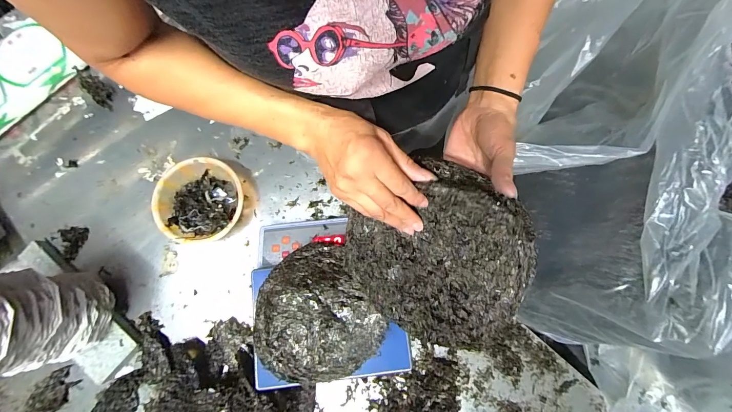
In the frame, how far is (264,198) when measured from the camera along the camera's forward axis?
73.5 cm

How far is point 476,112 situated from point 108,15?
1.158ft

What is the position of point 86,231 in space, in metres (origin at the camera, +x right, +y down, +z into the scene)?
(-0.635, 0.058, 0.725)

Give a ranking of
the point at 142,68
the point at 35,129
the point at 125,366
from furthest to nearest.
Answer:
1. the point at 35,129
2. the point at 125,366
3. the point at 142,68

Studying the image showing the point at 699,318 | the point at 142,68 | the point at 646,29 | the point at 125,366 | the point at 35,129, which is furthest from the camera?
the point at 35,129

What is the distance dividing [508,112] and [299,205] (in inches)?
19.70

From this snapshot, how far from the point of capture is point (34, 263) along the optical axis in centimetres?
67.3

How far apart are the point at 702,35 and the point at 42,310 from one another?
3.551ft

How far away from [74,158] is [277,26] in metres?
0.843

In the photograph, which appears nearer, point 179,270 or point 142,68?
point 142,68

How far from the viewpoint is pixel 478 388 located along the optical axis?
67.0 cm

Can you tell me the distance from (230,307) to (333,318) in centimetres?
31.6

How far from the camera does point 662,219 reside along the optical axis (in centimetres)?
44.2

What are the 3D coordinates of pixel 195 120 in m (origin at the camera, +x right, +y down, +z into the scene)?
(-0.409, -0.206, 0.767)

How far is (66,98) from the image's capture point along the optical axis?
0.793m

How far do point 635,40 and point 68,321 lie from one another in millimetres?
1170

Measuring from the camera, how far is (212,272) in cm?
71.7

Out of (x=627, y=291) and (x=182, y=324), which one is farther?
(x=182, y=324)

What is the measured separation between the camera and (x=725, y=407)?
0.658m

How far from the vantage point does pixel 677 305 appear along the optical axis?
17.94 inches

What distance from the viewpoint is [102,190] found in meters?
0.744

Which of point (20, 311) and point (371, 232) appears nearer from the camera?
point (371, 232)

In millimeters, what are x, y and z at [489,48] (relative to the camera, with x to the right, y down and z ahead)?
(138, -176, 357)
